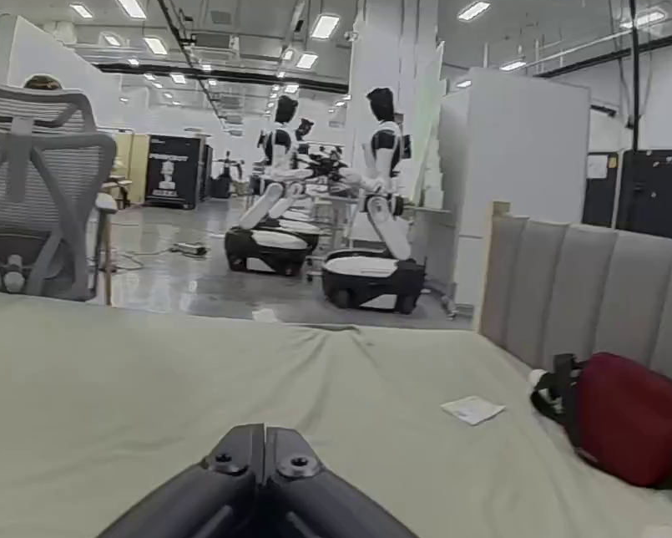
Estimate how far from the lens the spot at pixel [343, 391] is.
Roughly 88.0 cm.
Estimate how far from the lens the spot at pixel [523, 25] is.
Roughly 660.4 cm.
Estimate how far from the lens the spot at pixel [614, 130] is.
Roughly 655.8 cm.
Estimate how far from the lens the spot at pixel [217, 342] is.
Roughly 103.2 cm.
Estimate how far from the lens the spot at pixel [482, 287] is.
Roughly 133.4 cm.
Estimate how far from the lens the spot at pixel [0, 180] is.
Roughly 98.2 cm.
